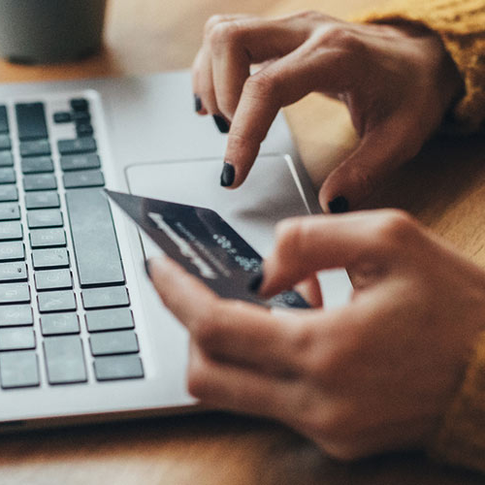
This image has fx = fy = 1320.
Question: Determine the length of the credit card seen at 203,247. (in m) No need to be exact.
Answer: 0.10 m

